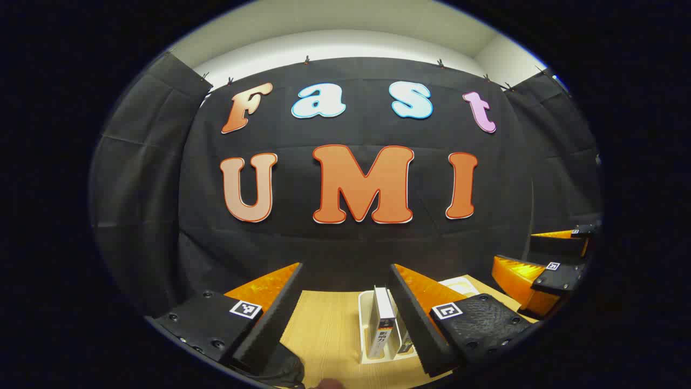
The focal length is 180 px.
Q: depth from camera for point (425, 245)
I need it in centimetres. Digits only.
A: 63.5
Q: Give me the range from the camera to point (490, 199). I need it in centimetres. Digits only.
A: 56.4
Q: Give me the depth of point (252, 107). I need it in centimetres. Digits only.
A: 64.9
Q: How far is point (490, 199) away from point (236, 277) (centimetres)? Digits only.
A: 135.4
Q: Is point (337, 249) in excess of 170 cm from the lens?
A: no
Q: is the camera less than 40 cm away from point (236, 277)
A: no
